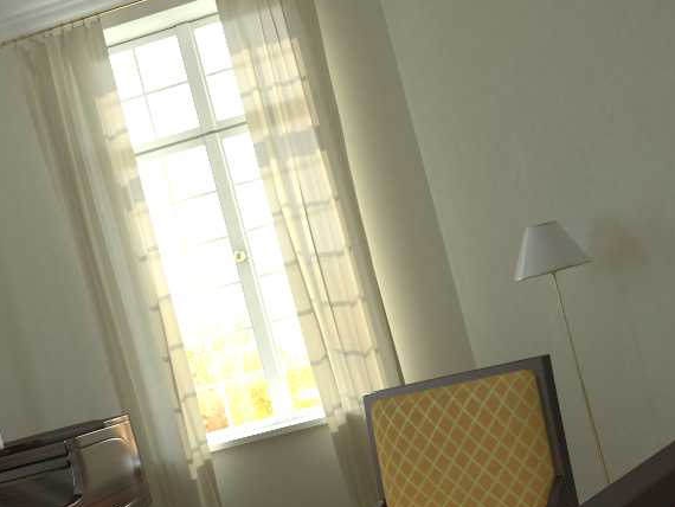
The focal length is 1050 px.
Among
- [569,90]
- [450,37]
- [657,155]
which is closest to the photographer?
[657,155]

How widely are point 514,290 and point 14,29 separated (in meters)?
3.37

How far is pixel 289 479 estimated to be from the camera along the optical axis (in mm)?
6130

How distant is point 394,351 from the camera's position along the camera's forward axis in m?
5.89

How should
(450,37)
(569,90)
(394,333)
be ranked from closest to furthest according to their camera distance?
(569,90), (450,37), (394,333)

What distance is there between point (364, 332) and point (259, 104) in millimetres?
1432

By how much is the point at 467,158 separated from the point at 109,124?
207cm

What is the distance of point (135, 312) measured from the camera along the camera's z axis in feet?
20.3

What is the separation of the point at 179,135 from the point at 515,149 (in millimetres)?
2276

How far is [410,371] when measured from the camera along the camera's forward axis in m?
6.00

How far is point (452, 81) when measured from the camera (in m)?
5.70

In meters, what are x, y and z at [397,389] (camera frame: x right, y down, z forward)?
(0.18, 0.41, 3.14)

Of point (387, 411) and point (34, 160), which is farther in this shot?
point (34, 160)

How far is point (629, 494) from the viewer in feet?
2.78

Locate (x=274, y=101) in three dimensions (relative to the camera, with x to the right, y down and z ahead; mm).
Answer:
(-352, -855, 6023)

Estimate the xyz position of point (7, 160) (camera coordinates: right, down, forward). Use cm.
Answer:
(-198, -55, 654)

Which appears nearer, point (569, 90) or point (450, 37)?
point (569, 90)

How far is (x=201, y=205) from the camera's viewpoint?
662 centimetres

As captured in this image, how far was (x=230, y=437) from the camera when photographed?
20.9ft

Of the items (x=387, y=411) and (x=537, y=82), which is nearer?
(x=387, y=411)

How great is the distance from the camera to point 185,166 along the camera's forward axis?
6.65 m

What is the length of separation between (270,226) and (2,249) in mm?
1616

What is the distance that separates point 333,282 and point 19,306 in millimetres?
1989
